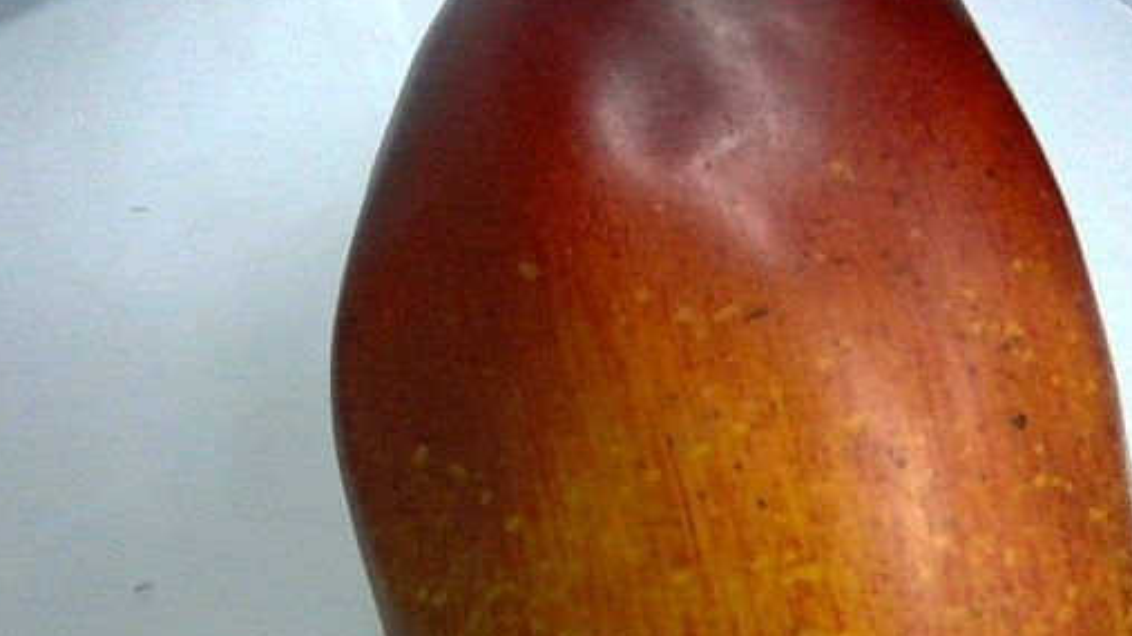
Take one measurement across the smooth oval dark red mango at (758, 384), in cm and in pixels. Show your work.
Physical size ≈ 5.7 cm
Endpoints: (342, 468), (1098, 317)
Apparent size = sqrt((1098 - 342)^2 + (468 - 317)^2) = 771 px
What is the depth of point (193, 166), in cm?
18.8
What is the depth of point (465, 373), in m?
0.061
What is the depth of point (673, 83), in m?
0.064
